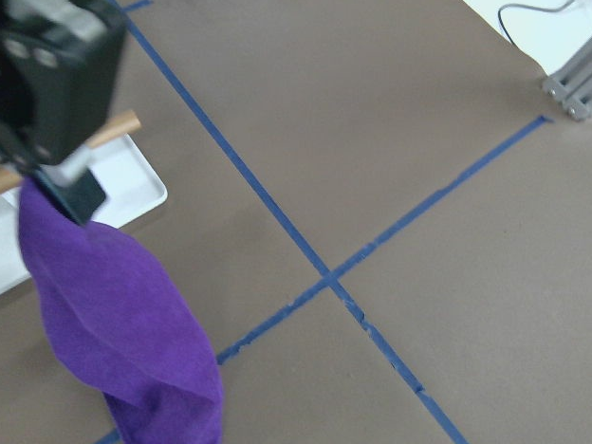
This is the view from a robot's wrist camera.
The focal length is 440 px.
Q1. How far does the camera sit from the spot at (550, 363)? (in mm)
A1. about 417 millimeters

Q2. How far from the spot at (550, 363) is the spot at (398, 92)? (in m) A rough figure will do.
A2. about 0.33 meters

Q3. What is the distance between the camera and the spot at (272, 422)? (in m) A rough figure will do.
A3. about 0.37 meters

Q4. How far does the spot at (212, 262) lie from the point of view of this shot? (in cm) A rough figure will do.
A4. about 42 centimeters

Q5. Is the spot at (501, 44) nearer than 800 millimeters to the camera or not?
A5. yes

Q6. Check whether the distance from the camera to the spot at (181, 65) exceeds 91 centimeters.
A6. no

